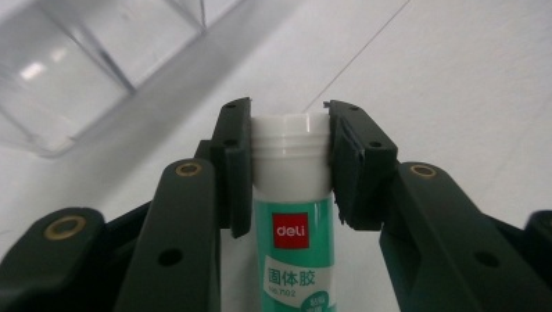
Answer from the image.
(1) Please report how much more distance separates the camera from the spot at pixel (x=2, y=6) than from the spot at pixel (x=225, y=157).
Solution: 0.043 m.
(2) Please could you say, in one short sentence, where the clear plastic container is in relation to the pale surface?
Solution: The clear plastic container is on the pale surface.
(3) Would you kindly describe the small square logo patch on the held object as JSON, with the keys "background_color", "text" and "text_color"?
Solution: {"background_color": "red", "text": "deli", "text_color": "white"}
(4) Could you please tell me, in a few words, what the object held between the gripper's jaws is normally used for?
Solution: Sticking paper together
